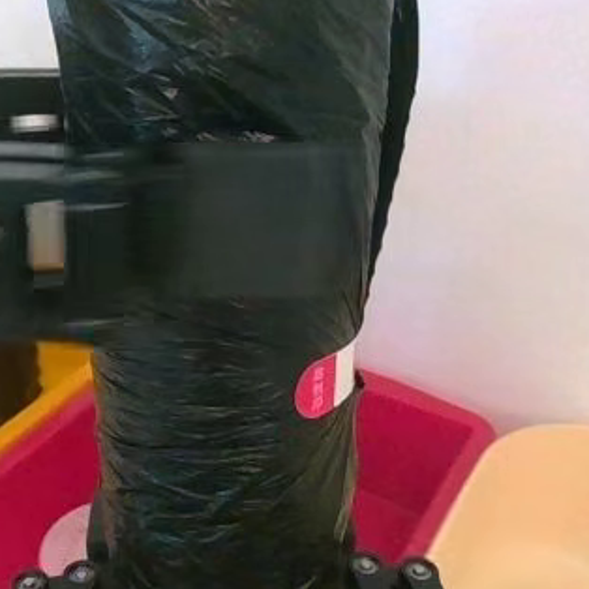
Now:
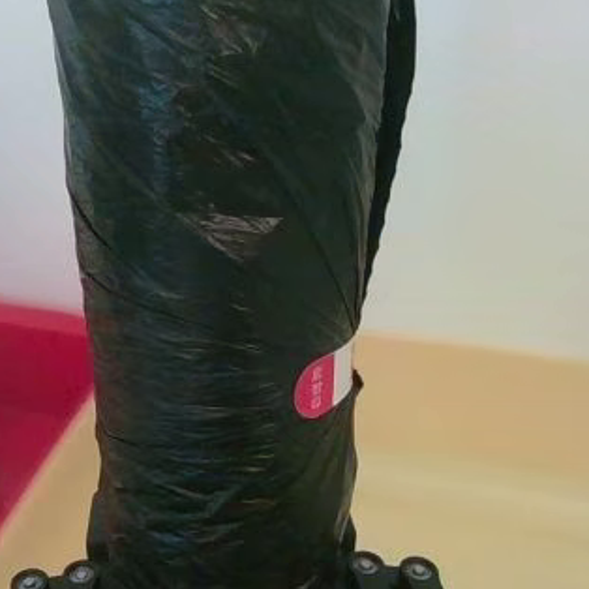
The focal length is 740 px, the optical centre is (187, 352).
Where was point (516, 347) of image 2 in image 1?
out of view
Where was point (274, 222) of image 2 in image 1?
moved
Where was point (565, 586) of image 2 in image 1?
out of view
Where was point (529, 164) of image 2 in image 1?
out of view
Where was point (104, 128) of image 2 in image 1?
on the gripper
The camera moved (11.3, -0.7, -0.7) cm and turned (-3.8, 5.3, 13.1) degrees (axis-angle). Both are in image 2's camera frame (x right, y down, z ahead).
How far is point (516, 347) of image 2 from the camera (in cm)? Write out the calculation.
Match in image 1: out of view, so can't triangulate
Depth ≈ 32.8 cm
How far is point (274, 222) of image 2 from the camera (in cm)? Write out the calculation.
Match in image 1: it moved, so can't triangulate
Depth ≈ 9.7 cm
